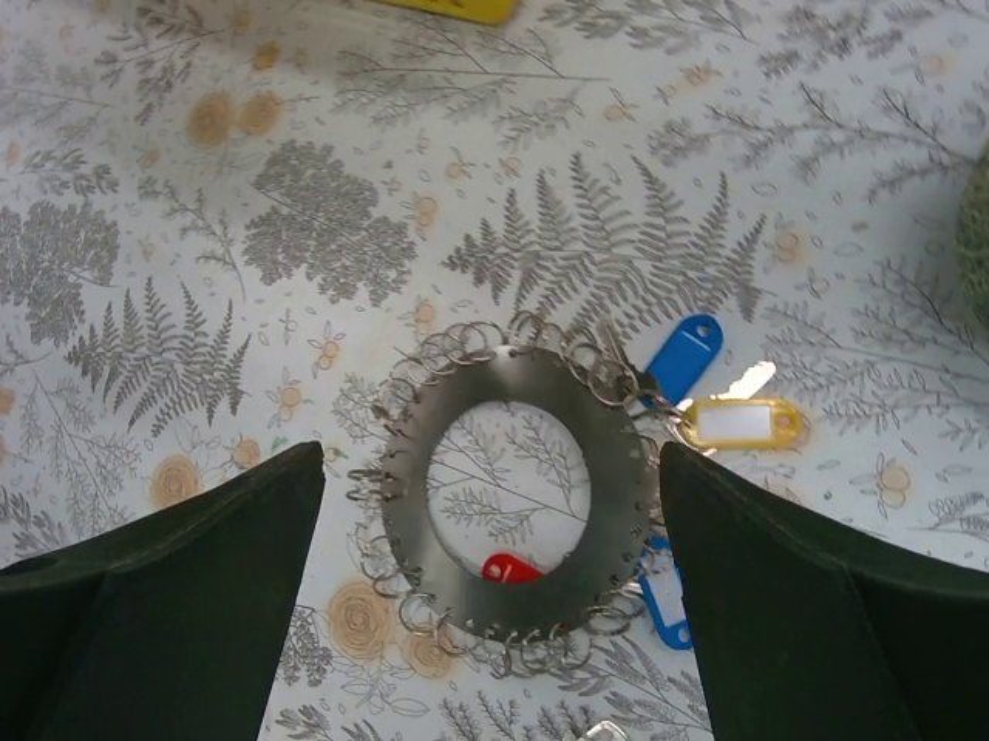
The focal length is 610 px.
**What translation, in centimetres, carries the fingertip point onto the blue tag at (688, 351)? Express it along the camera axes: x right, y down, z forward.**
(8.8, -3.1, 12.3)

